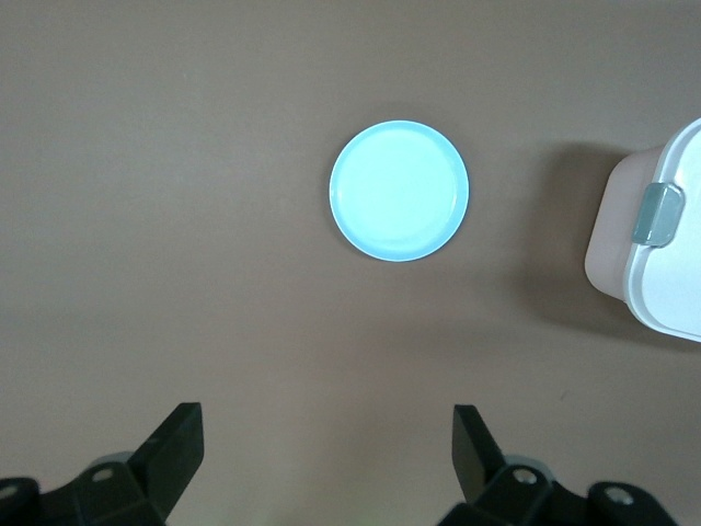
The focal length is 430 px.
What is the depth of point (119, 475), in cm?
10.5
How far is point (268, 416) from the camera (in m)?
0.630
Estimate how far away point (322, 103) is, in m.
0.569
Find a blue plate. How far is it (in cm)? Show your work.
Position in the image: (400, 185)
Edges: (399, 121), (399, 261)
Span in the image = 261 - 121 = 140 px
Real span ≈ 18.7 cm
Depth = focal length * real span / span in the image = 430 * 18.7 / 140 = 57.4 cm
